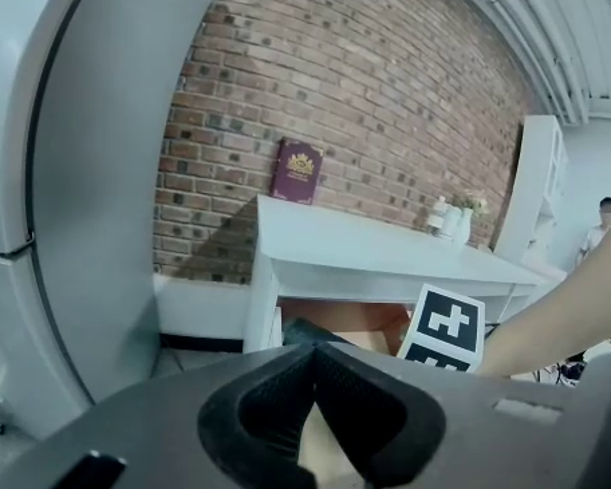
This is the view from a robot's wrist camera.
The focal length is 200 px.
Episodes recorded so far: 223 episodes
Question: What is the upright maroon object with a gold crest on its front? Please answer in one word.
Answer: Book

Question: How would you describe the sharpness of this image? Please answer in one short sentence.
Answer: The image is somewhat soft and lacks fine detail.

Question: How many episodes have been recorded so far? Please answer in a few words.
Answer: 223 episodes

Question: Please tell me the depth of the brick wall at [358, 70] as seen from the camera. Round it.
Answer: 66 centimeters, roughly.

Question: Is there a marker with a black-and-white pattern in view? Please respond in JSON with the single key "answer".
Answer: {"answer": "yes"}

